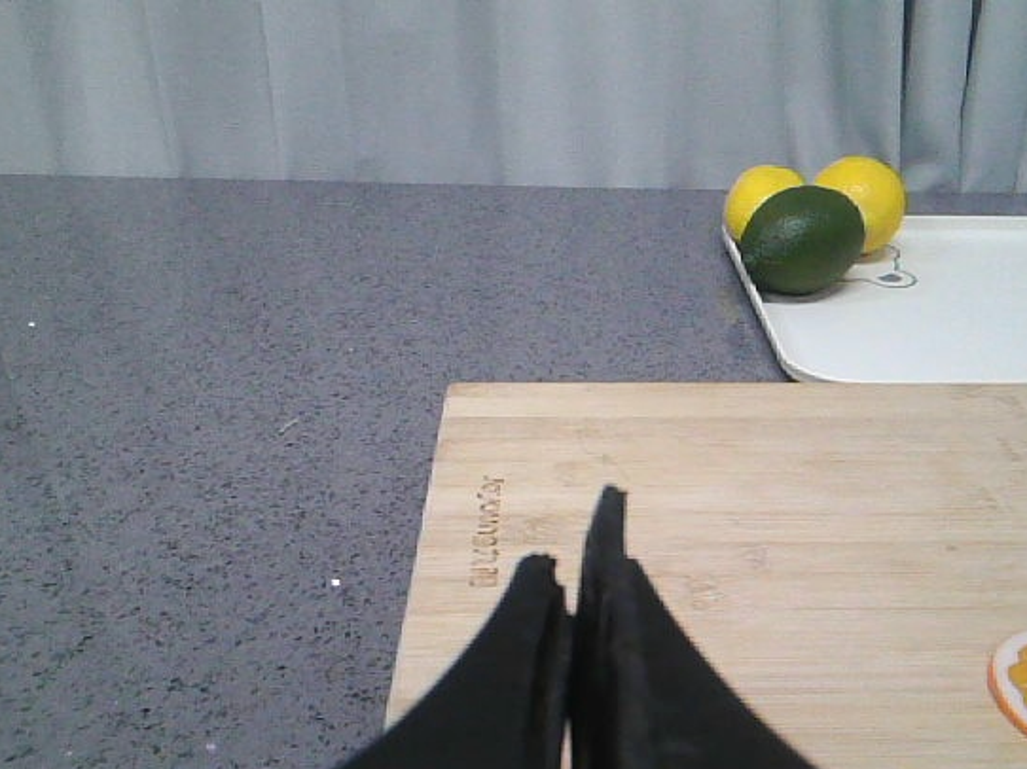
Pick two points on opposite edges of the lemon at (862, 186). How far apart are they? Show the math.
True size ≈ 6.4 cm
Edges: (842, 158), (896, 234)
Apparent size = √((896 − 842)² + (234 − 158)²) = 93 px
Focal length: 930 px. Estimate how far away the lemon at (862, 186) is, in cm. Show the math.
Depth = focal length × true size / apparent size = 930 × 6.4 / 93 = 64.0 cm
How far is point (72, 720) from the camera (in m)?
0.298
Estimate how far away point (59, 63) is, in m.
0.739
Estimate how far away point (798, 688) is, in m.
0.296
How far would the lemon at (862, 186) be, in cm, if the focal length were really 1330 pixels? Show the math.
Depth = focal length × true size / apparent size = 1330 × 6.4 / 93 = 91.5 cm
